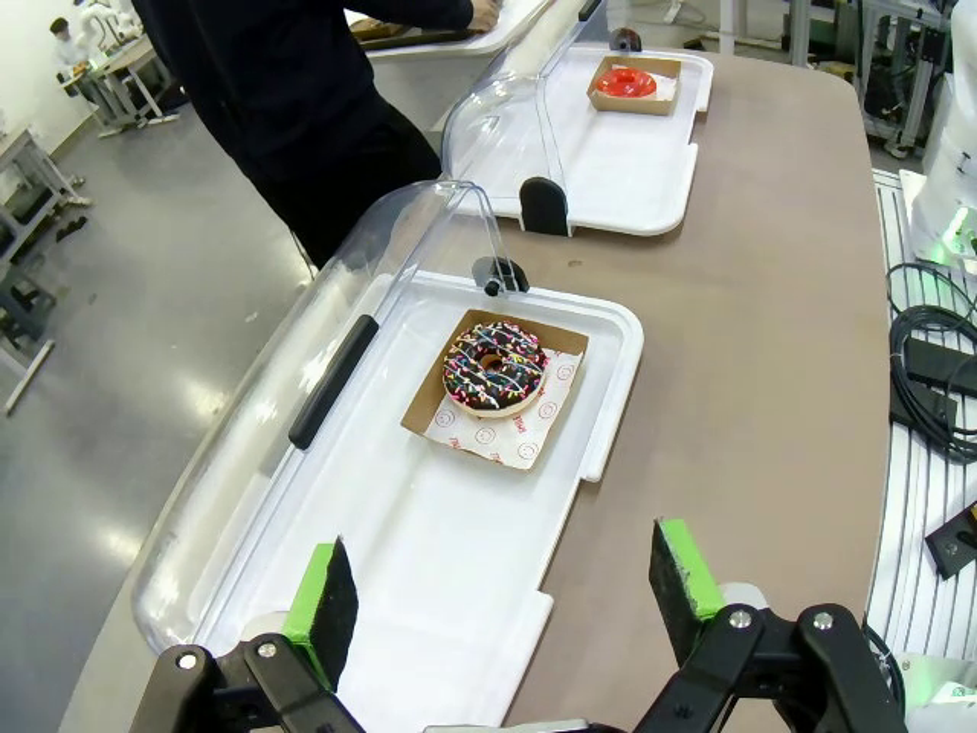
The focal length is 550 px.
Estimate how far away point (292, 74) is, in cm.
56.3
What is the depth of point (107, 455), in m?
1.788
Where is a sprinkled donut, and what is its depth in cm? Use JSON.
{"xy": [496, 362], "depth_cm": 49.7}
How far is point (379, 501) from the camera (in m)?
0.483
